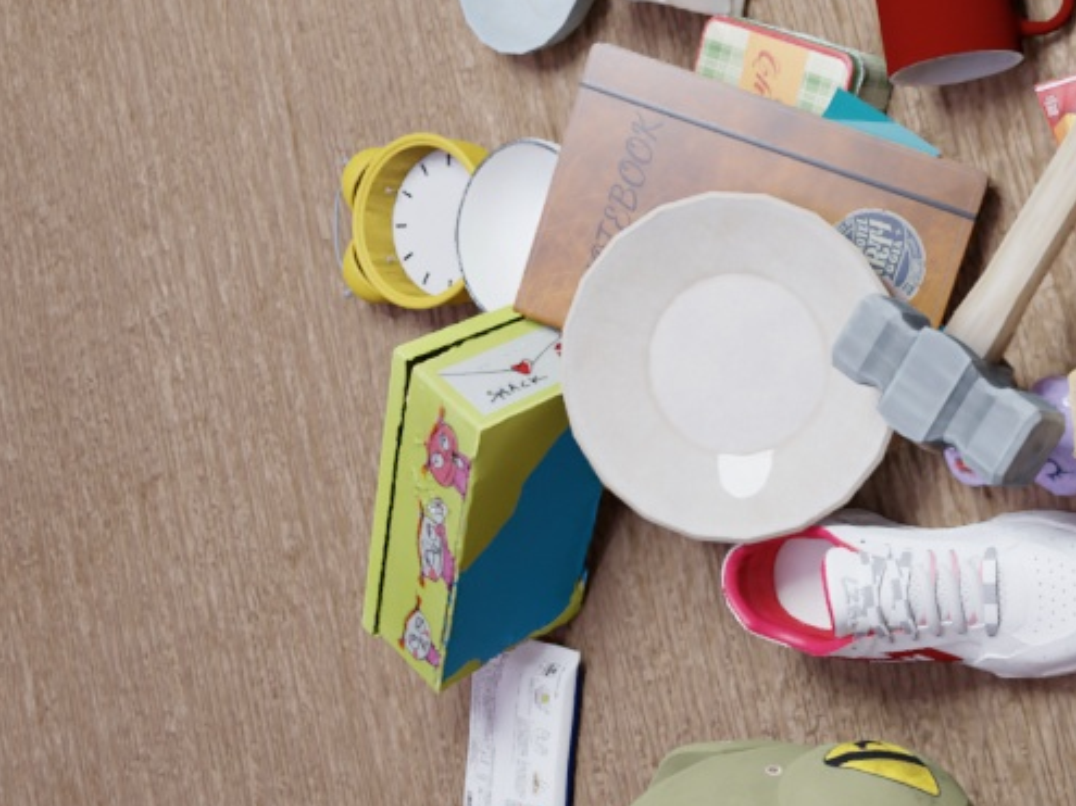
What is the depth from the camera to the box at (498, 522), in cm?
117.8
